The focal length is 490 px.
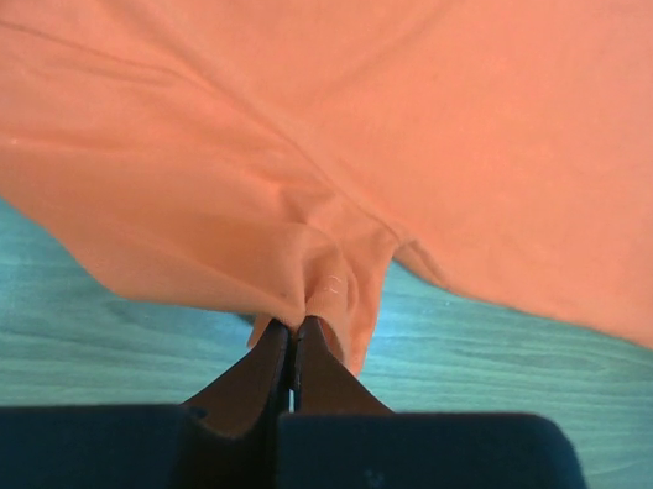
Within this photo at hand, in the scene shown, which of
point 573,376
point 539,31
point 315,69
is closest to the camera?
point 315,69

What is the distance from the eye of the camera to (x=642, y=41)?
29.5cm

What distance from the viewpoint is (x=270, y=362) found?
101 mm

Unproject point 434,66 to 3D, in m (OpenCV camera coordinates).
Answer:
(0.053, -0.088, 0.242)

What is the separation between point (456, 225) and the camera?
0.264 metres

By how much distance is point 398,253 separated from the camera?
0.815 feet

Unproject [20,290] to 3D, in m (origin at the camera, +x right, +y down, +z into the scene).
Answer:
(-0.122, 0.018, 0.188)

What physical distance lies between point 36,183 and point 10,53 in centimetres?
4.6

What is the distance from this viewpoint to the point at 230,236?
202 millimetres

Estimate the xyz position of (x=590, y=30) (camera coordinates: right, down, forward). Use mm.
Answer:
(148, -120, 277)

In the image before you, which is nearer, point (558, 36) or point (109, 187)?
point (109, 187)

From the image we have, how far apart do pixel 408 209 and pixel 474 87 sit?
72 mm

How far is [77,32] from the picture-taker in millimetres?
177

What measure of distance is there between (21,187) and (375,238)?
151 mm

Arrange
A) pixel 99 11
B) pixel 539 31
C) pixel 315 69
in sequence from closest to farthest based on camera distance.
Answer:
1. pixel 99 11
2. pixel 315 69
3. pixel 539 31

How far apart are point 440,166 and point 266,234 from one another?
0.341 feet

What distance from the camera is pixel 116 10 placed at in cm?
18.2

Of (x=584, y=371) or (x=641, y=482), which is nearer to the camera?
(x=584, y=371)

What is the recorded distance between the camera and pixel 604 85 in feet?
0.947

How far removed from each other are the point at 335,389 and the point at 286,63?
6.58 inches

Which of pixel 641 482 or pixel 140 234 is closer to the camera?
pixel 140 234

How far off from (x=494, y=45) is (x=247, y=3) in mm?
129

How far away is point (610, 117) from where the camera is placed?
295 millimetres
